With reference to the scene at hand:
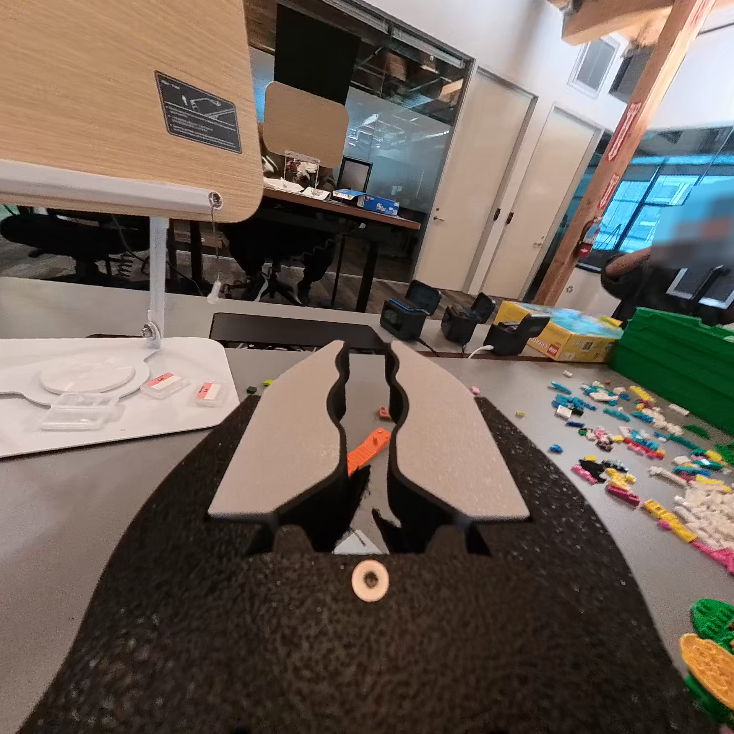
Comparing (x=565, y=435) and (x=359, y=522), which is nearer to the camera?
(x=359, y=522)

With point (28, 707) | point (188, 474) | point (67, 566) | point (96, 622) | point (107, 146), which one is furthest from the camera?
point (107, 146)

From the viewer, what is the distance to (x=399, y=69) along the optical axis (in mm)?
3132

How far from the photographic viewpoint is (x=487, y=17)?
10.081ft

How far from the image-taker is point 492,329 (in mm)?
564

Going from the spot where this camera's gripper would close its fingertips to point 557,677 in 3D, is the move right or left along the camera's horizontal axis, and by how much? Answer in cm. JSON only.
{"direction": "right", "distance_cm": 2.5}

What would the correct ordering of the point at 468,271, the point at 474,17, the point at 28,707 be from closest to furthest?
the point at 28,707
the point at 474,17
the point at 468,271

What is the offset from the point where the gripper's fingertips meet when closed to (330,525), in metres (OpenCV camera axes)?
(-0.025, 0.116, 0.063)

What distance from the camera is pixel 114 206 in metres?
0.215

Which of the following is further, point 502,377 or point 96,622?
point 502,377

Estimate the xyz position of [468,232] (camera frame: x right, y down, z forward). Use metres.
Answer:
(1.411, -1.875, 4.297)

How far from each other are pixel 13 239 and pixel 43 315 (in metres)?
1.754

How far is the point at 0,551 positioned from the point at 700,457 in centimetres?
65.2

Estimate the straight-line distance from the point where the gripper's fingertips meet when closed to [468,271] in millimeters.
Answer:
4949

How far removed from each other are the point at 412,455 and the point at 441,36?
4.483m

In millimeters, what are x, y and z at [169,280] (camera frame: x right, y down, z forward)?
(-1049, -458, 1637)

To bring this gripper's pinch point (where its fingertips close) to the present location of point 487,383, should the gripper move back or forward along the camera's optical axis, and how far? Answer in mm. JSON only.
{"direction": "forward", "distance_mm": 314}

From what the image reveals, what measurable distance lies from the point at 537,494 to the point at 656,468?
409mm

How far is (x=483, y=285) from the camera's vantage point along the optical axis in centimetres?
479.5

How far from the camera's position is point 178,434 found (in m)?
0.247

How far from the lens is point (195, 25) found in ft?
0.809

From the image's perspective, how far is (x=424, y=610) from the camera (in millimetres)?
46

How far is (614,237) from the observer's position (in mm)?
4588

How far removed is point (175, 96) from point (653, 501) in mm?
549

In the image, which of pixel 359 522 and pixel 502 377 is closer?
pixel 359 522

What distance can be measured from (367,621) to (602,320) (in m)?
0.933

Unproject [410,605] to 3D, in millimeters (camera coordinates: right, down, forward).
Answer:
(7, 36, 47)
